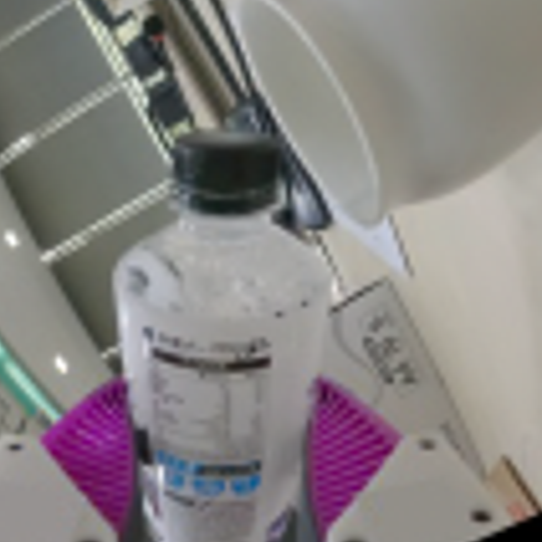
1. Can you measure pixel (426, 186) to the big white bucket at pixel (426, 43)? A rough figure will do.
3cm
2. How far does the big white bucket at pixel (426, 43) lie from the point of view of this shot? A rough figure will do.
8cm
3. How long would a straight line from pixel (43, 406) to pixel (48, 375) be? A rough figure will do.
36cm
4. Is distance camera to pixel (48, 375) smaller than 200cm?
No
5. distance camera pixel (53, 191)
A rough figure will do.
479cm
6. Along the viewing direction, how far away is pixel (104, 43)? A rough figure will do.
451cm
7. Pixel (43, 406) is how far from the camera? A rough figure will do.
348cm
